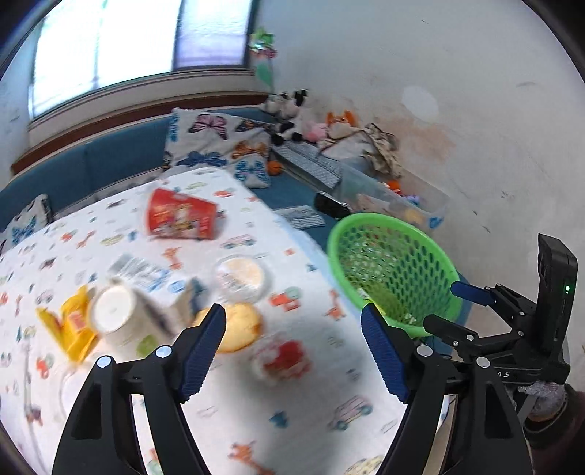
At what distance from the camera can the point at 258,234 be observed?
367 mm

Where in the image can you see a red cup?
(179,216)

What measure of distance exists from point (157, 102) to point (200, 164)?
0.737m

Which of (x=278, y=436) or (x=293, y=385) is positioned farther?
(x=293, y=385)

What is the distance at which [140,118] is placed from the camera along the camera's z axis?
999 mm

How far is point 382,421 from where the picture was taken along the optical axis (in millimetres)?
171

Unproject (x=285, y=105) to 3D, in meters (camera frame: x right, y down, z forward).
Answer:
(-0.037, -0.862, 1.155)

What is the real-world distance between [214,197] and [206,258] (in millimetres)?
175

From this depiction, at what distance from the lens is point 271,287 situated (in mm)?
290

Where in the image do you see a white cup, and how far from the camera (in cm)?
(121, 318), 14.0 cm

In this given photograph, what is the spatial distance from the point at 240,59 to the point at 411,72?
1599 mm

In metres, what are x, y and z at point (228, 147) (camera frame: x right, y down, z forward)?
(-0.331, -0.531, 1.059)

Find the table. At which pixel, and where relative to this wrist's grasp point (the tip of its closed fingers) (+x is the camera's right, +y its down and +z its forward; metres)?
(256,413), offset (-0.034, 0.124, 0.042)

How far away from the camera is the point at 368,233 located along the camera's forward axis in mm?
458

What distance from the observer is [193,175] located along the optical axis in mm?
507

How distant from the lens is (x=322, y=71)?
103.5 cm

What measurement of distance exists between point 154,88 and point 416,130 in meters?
1.819

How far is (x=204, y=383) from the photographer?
186mm

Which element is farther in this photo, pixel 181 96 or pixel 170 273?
pixel 181 96

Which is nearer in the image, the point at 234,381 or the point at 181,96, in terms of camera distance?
the point at 234,381
